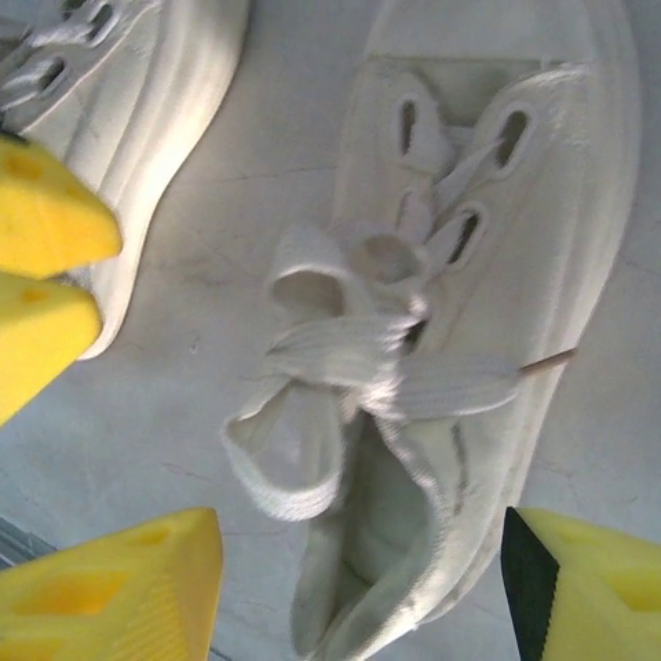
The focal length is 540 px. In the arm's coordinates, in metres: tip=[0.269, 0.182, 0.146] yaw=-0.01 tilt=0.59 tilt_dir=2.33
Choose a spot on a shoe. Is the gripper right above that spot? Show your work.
Shoe: at (116, 83)
Going straight down, the gripper lands at: (460, 443)
Offset right in the picture ≈ -0.154 m
Offset up in the picture ≈ 0.136 m
Picture right, in the arm's axes = (cos(yaw), sin(yaw)) = (cos(-0.01), sin(-0.01)) = (1.000, -0.010)
Picture up, in the arm's axes = (-sin(yaw), cos(yaw)) = (0.010, 1.000)
Move = offset right × picture right + offset up × picture up = -0.154 × (1.000, -0.010) + 0.136 × (0.010, 1.000) = (-0.153, 0.138) m
New position = tip + move = (0.269, 0.182) + (-0.153, 0.138) = (0.116, 0.320) m
Length of the move = √((-0.153)² + 0.138²) = 0.206 m
Lined up (within 0.02 m)? 0.206 ≥ 0.02, so no
